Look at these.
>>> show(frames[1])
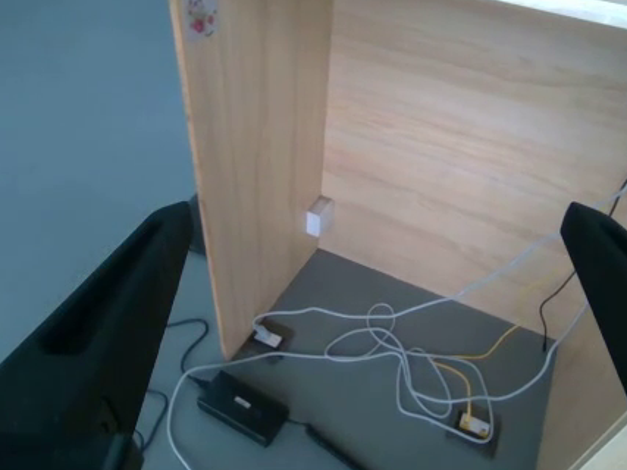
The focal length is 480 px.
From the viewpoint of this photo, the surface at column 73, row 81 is 216 centimetres away.
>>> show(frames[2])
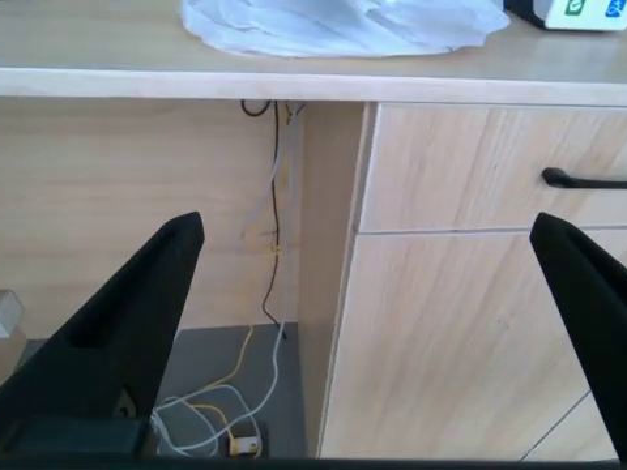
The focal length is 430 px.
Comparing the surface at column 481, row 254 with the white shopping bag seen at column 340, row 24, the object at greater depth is the surface at column 481, row 254.
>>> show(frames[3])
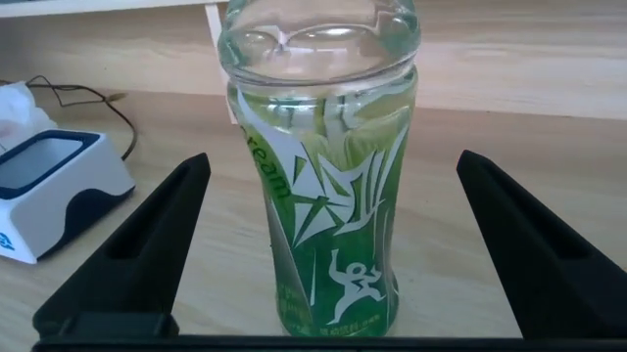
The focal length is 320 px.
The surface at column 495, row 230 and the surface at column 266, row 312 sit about 19 centimetres from each other.
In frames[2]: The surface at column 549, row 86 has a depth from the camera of 30 centimetres.
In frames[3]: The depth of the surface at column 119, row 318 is 6 centimetres.
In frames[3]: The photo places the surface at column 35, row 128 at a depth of 45 centimetres.
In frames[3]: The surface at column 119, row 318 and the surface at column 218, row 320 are 20 centimetres apart.
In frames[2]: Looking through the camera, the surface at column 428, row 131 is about 33 centimetres away.
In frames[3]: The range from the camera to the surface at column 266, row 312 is 24 centimetres.
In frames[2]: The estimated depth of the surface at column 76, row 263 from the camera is 109 centimetres.
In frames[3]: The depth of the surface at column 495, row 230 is 10 centimetres.
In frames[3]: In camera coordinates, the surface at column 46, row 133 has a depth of 34 centimetres.
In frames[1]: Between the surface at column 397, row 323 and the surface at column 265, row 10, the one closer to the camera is the surface at column 265, row 10.
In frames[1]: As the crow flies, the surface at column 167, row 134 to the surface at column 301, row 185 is 88 centimetres.
